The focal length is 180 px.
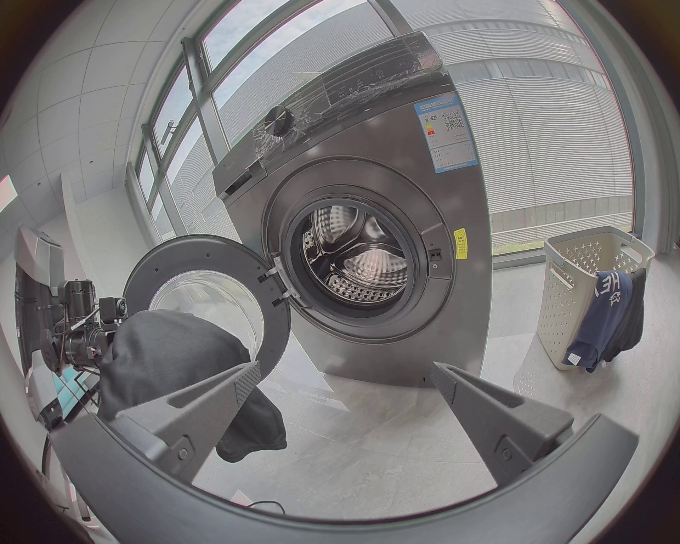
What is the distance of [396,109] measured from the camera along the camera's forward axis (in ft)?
0.683

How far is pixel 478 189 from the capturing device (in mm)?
219

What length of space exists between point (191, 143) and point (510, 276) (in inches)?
111.61

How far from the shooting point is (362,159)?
272 mm

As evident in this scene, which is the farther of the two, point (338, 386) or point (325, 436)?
point (338, 386)

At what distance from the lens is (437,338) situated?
37.9cm

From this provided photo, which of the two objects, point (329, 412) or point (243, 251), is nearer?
point (243, 251)

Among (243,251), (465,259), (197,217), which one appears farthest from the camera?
(197,217)

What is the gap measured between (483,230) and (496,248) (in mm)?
919

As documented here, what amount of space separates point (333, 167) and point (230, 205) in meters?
0.329

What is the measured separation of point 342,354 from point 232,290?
1.246 ft

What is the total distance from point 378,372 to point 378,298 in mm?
241

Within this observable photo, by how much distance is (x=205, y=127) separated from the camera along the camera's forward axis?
3.324ft

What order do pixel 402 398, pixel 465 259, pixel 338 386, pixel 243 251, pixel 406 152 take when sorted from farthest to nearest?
1. pixel 338 386
2. pixel 402 398
3. pixel 243 251
4. pixel 465 259
5. pixel 406 152

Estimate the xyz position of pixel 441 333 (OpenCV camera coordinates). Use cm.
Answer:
(22.4, 13.8, 36.8)

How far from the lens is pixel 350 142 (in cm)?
26.1

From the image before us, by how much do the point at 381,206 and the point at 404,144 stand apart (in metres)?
0.108

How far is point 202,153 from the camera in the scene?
129.2 cm

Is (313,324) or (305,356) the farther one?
(305,356)

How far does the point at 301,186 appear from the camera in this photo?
0.343 meters

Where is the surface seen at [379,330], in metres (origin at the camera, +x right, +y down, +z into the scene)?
(0.097, 0.152, 0.453)

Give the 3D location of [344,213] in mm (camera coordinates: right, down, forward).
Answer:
(11, -207, 642)

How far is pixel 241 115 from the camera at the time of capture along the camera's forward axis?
1031mm
